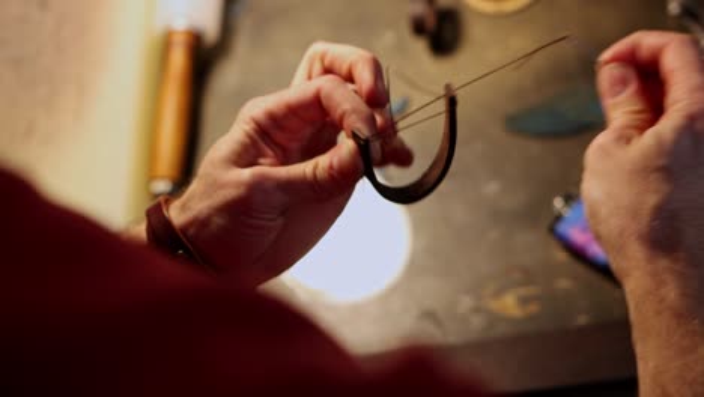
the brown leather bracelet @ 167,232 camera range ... 62.3 cm
